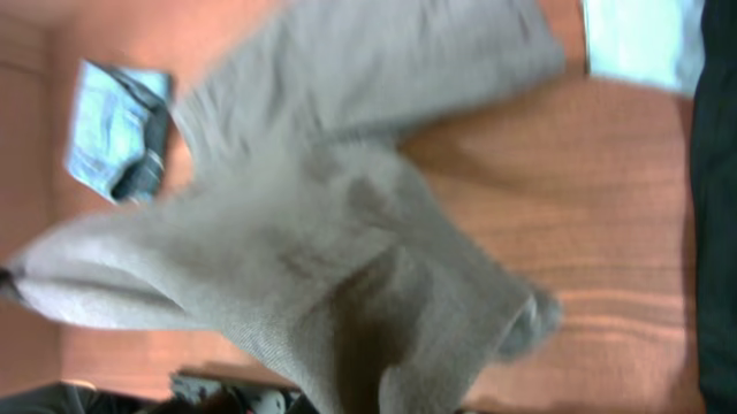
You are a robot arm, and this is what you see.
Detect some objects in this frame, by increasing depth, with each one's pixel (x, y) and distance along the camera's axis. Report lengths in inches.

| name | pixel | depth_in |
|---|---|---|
| black cloth | [714, 135] | 12.0 |
| light blue cloth | [648, 43] | 13.0 |
| light blue cloth | [120, 122] | 24.8 |

